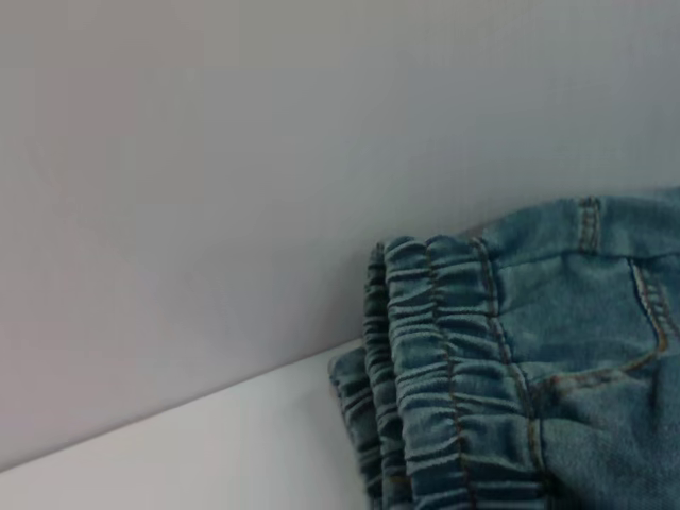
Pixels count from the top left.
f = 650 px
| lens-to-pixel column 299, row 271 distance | 27.4 cm |
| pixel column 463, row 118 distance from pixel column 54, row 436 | 21.8 cm |
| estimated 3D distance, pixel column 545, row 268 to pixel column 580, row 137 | 5.9 cm |
